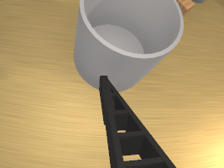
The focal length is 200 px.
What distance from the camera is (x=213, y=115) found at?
22.4 cm

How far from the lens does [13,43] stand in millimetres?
196

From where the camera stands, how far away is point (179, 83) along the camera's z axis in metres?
0.227

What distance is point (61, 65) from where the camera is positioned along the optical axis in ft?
0.663

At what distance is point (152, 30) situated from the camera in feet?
0.641

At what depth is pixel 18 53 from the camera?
0.195 metres

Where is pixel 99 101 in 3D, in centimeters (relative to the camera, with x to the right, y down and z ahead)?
(-1.2, 1.7, 20.0)

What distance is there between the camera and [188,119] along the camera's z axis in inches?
8.50

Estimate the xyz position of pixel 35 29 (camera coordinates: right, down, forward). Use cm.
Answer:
(-8.4, -6.0, 20.7)

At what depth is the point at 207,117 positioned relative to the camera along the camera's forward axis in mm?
222

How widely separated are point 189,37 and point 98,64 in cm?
15.6

